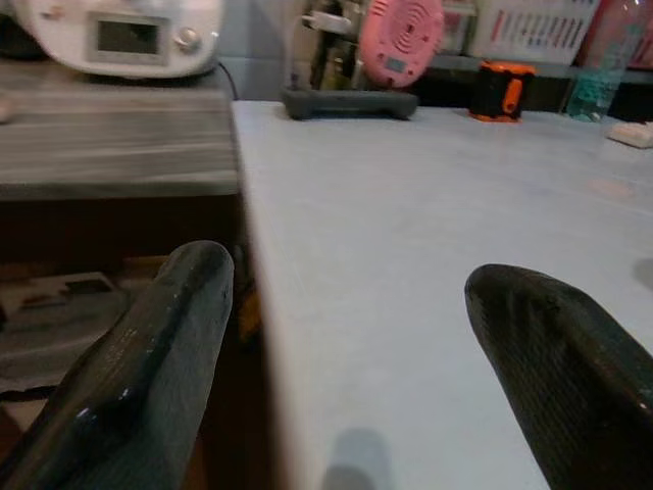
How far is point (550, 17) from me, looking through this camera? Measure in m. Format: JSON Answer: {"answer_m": 0.718}
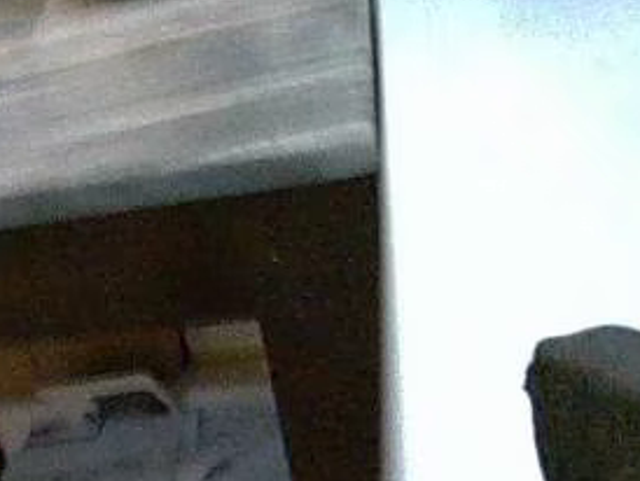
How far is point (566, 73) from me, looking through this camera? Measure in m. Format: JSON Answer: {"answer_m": 0.432}
